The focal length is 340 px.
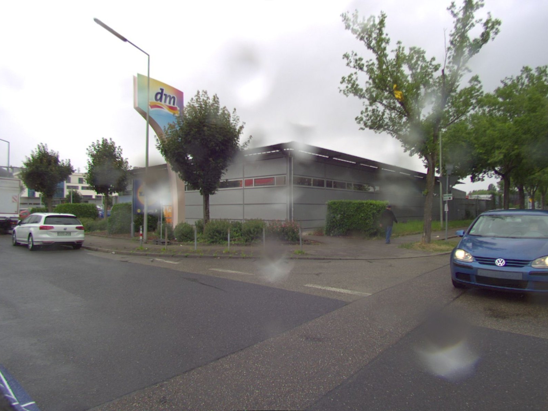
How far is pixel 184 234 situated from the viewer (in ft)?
48.4

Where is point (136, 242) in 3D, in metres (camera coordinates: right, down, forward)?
(-6.46, 1.68, 15.96)

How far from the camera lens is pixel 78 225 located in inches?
538

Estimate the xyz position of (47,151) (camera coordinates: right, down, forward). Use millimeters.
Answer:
(-21310, -4928, 31957)

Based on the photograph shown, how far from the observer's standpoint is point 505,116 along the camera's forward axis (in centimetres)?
2805

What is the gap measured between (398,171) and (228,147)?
20161 millimetres

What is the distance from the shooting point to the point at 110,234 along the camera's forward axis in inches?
790

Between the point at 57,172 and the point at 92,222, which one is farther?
the point at 57,172

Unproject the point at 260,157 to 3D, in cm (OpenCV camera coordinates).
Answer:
(-84, -294, 2161)

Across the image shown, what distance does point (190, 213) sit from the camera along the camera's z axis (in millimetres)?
26532

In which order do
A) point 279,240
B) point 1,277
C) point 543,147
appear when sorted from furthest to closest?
point 543,147
point 279,240
point 1,277

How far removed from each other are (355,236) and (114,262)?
1099cm

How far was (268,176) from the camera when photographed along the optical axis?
21.2 metres

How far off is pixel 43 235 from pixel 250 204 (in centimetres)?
1180

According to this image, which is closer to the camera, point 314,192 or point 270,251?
point 270,251

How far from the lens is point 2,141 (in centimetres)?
3443

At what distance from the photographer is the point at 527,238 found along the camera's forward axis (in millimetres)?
5573

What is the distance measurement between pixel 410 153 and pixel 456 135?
22.7 feet

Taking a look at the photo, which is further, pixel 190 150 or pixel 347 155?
pixel 347 155

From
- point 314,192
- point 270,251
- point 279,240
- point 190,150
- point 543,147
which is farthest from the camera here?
point 543,147

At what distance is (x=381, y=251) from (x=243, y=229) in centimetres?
655

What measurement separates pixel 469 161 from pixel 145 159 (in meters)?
23.8

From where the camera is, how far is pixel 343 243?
1424cm
